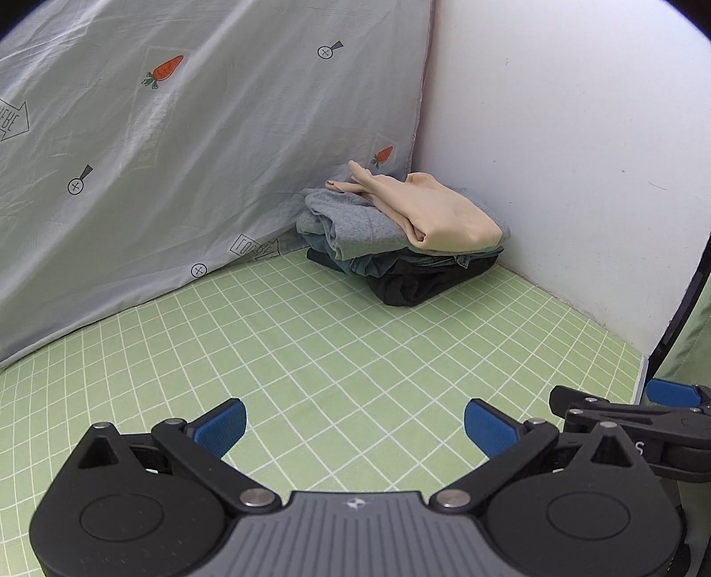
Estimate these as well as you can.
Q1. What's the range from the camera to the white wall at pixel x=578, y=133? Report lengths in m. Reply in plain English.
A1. Relative to the camera, the white wall at pixel x=578, y=133 sits at a depth of 0.423m.

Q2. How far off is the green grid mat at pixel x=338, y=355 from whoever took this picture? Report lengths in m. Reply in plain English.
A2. Relative to the camera, the green grid mat at pixel x=338, y=355 sits at a depth of 0.415m.

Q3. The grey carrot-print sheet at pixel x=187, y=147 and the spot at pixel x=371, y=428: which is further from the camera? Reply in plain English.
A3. Between the grey carrot-print sheet at pixel x=187, y=147 and the spot at pixel x=371, y=428, the one lying at greater depth is the grey carrot-print sheet at pixel x=187, y=147.

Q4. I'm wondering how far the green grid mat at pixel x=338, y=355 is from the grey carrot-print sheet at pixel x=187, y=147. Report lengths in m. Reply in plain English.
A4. Measured in 3D, the distance from the grey carrot-print sheet at pixel x=187, y=147 to the green grid mat at pixel x=338, y=355 is 0.417m.

